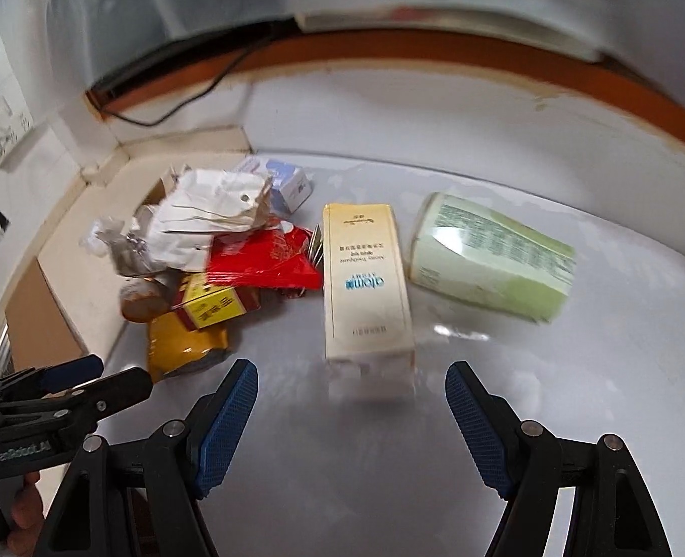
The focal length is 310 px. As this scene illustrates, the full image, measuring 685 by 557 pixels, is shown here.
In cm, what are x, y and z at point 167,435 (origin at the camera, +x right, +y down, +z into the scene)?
(-4.8, 4.2, 6.8)

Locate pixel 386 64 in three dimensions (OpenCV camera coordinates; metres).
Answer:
(0.037, -0.182, 0.219)

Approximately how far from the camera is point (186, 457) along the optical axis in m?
0.06

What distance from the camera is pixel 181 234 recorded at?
0.18m

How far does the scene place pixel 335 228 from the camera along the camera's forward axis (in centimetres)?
21.7

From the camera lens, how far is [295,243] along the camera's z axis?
0.22 meters

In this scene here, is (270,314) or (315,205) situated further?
(315,205)

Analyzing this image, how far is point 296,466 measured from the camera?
0.18 m

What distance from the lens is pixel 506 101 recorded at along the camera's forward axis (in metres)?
0.20

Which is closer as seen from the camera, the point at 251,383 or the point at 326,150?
the point at 251,383

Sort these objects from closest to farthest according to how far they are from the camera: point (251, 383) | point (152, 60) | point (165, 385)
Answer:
point (251, 383) < point (165, 385) < point (152, 60)

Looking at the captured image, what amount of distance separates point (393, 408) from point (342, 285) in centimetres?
8.6

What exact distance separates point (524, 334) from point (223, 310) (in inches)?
8.20

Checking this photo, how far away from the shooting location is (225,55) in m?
0.26

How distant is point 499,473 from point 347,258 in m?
0.16

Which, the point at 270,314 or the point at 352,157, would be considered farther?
the point at 352,157

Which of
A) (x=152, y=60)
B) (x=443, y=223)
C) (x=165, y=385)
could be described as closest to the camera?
(x=443, y=223)

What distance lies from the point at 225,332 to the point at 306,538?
0.521 feet

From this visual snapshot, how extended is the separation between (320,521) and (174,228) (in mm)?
213

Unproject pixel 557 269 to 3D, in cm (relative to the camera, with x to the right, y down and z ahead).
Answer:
(12.9, -0.6, 15.6)

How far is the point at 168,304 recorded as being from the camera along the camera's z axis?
246mm

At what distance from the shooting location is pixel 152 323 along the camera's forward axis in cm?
21.8

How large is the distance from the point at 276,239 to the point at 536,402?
21.5 centimetres
